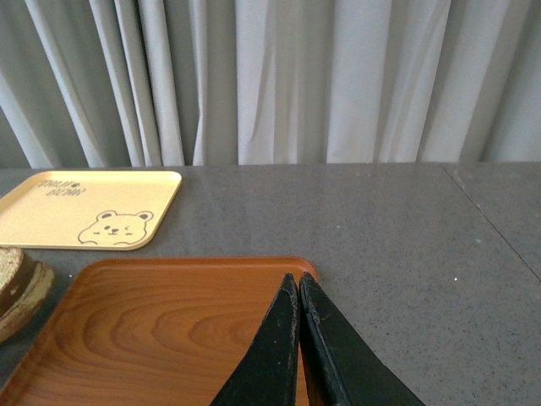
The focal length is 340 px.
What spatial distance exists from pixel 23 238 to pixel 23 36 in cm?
37.2

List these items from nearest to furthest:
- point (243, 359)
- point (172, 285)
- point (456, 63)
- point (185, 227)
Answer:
point (243, 359) → point (172, 285) → point (185, 227) → point (456, 63)

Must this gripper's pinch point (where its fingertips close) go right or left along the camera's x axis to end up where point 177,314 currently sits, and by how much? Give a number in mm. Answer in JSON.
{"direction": "left", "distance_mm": 116}

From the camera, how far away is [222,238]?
1.667ft

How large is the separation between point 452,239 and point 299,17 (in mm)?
422

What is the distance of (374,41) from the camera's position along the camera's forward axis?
54.1cm

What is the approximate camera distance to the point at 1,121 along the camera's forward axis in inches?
26.94

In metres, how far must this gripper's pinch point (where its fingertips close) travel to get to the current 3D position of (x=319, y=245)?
0.394

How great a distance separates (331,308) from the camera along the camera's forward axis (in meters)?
0.082

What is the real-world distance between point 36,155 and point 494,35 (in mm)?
891

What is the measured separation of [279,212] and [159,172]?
263 mm

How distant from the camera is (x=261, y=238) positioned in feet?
1.654

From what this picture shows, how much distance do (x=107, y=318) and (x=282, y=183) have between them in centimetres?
37.6

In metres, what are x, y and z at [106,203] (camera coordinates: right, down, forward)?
(-0.292, -0.006, 0.595)

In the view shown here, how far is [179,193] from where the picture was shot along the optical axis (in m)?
0.618

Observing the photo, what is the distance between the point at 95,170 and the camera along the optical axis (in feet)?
2.248

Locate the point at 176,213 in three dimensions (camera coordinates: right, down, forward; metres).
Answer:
(-0.158, 0.011, 0.564)

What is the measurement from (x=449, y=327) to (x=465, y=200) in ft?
0.950

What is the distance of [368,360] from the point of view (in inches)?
2.57

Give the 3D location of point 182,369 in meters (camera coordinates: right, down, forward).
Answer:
(-0.088, 0.162, 0.333)

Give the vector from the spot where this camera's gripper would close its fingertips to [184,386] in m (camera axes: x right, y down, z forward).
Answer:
(-0.090, 0.149, 0.219)

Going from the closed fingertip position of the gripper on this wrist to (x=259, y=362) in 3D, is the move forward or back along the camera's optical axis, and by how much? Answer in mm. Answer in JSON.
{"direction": "back", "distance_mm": 36}

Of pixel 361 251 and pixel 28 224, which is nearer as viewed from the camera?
pixel 361 251

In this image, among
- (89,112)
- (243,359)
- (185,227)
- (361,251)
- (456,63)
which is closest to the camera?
(243,359)

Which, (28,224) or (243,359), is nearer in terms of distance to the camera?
(243,359)

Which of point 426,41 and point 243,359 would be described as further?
point 426,41

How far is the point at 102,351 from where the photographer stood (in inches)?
13.85
